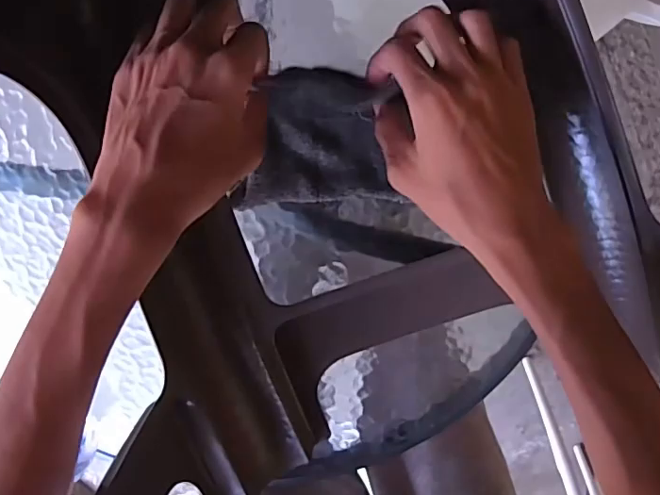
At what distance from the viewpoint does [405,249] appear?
16.66 inches

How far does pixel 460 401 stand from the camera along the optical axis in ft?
1.645

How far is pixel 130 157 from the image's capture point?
269 millimetres

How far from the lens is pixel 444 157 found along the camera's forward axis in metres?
0.295

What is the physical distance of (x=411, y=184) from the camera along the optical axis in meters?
0.318

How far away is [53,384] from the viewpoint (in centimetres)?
25.5

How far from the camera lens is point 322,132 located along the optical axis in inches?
14.71

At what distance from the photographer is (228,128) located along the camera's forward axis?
28.1 centimetres

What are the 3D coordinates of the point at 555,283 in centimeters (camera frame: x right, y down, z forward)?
(11.9, 1.9, 29.1)

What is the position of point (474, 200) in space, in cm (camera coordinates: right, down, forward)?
(7.5, -2.5, 29.3)

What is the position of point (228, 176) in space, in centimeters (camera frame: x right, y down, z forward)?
(-5.2, -3.6, 29.1)

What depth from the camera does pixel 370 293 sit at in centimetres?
42.4
